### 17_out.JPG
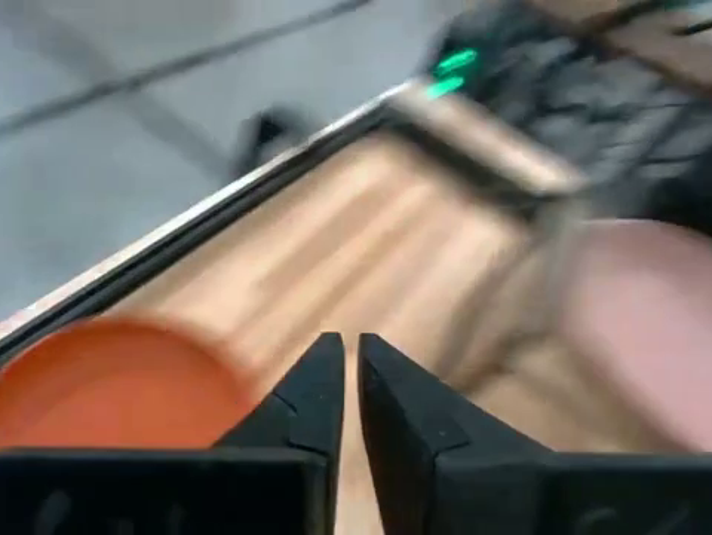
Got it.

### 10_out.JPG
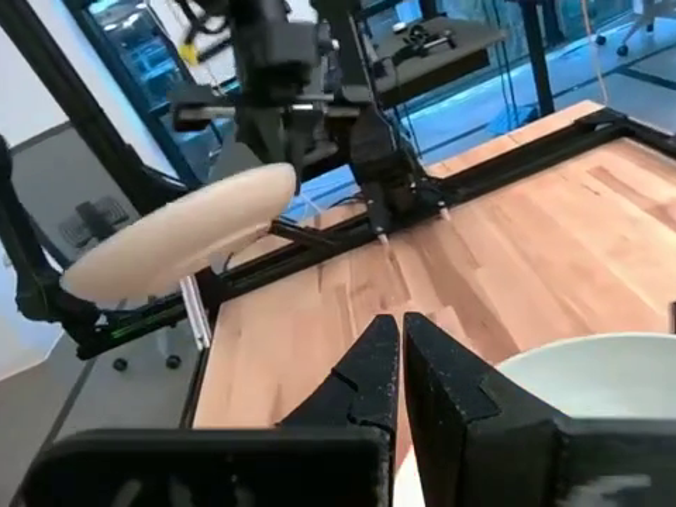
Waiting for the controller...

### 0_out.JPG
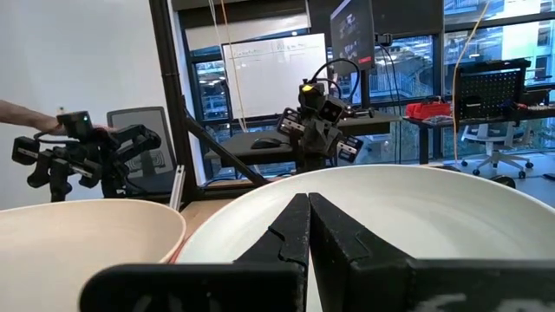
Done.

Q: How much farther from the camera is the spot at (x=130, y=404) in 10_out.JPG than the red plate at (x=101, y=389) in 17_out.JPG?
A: 1.82 m
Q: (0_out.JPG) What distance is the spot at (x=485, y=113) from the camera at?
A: 2.16 m
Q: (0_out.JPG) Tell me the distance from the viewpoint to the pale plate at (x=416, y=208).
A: 0.20 m
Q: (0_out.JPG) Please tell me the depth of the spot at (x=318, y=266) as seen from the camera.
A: 0.09 m
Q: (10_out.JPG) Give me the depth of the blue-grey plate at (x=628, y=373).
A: 0.21 m
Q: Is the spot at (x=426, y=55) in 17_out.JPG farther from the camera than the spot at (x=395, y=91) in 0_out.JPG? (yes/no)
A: no
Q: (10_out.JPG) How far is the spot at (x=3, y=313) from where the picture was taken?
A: 2.85 m
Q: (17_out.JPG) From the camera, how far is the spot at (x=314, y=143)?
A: 0.58 m
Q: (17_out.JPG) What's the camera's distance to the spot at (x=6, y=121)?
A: 1.61 m
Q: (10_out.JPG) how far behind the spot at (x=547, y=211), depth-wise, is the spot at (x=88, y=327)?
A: 0.19 m
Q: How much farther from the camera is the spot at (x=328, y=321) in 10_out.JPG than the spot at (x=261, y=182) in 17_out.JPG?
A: 0.12 m
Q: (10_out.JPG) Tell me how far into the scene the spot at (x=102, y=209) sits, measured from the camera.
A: 2.46 m
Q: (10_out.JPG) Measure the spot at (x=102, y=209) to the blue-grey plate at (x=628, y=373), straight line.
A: 2.65 m
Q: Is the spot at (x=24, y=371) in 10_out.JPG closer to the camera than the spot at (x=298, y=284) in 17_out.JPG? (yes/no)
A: no
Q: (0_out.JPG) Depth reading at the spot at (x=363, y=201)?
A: 0.21 m
